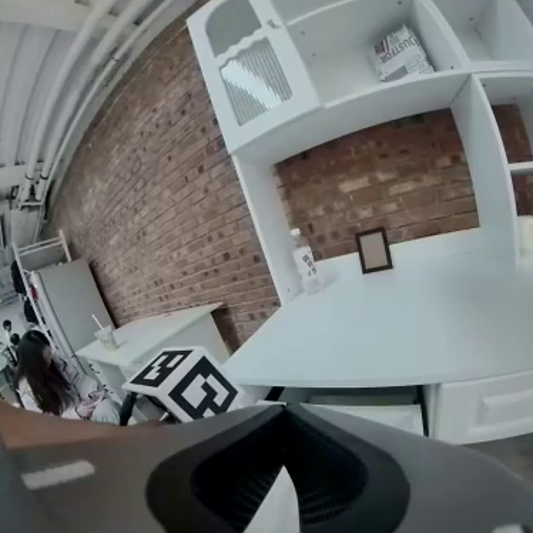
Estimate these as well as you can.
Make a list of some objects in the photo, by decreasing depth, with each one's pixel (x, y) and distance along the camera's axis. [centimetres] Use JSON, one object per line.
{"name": "white cup", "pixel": [106, 337], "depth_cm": 88.1}
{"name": "clear plastic bottle", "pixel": [309, 275], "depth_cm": 69.6}
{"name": "white cabinet", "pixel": [408, 418], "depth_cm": 31.5}

